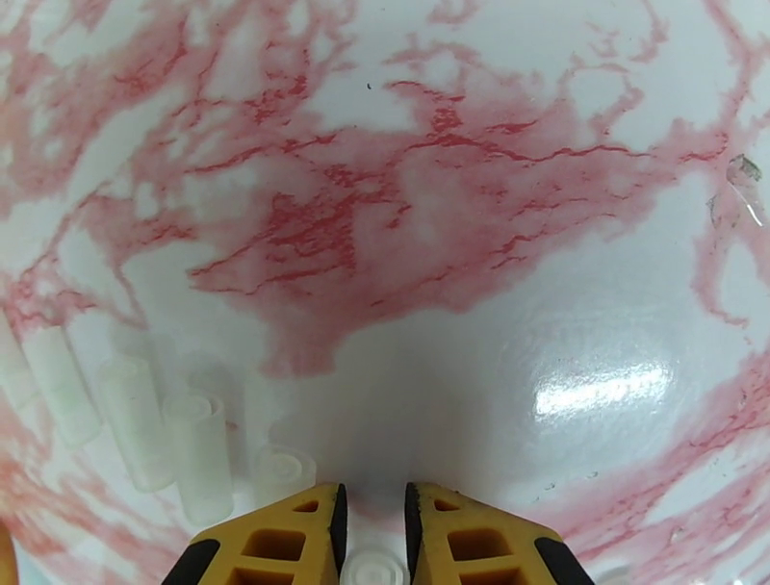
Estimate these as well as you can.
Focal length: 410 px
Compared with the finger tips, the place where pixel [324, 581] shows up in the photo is lower.
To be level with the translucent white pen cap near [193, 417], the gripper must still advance 11 mm.
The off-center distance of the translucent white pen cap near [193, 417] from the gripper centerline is 49 mm to the left.
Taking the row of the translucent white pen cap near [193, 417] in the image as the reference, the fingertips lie below it.
